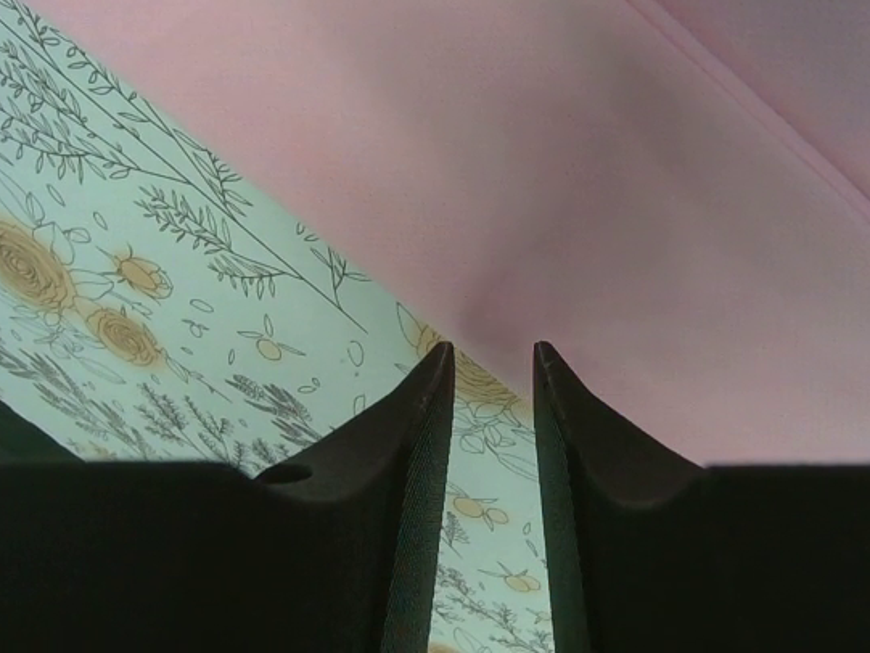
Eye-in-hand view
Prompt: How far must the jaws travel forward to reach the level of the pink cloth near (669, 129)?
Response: 2.2 centimetres.

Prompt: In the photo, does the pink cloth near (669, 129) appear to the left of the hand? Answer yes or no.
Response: No.

